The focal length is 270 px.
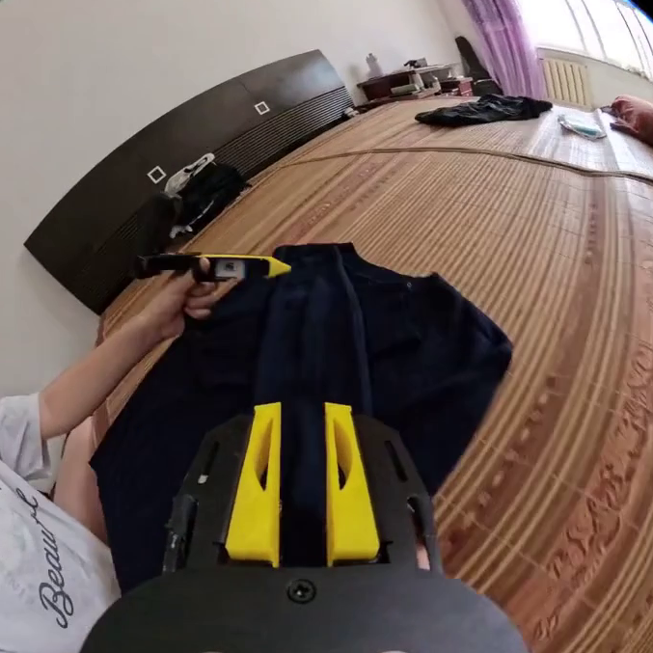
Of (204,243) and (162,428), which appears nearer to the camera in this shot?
(162,428)

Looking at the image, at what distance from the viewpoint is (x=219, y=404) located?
0.41m

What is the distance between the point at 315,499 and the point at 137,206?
178.5 cm

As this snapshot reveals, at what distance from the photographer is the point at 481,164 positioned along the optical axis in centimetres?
59.1

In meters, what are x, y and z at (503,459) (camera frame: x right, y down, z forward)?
(0.180, 0.122, 0.217)

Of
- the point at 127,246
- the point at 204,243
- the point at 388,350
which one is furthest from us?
the point at 127,246

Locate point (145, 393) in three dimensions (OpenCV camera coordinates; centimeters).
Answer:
(-40.4, 13.4, 51.2)

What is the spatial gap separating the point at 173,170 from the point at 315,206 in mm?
1243

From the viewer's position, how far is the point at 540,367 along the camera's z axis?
259 millimetres

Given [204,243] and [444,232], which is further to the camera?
[204,243]

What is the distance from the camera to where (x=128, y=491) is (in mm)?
359

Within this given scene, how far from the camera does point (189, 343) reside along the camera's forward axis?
21.60 inches

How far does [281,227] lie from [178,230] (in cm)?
66.9

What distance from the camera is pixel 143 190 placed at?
4.321ft

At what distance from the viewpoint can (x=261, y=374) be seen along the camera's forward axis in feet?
1.34

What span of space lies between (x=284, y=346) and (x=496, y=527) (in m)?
0.37

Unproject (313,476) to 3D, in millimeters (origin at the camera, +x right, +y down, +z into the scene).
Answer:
(-12, 166, 275)

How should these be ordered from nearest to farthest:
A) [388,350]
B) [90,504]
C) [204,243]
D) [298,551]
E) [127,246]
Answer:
[298,551] → [388,350] → [90,504] → [204,243] → [127,246]

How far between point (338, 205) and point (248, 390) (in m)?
0.54

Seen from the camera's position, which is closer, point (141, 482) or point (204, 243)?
point (141, 482)

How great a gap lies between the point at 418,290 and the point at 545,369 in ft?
0.68

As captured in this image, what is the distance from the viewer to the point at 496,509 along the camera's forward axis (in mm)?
188

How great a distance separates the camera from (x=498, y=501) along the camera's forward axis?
0.19 metres
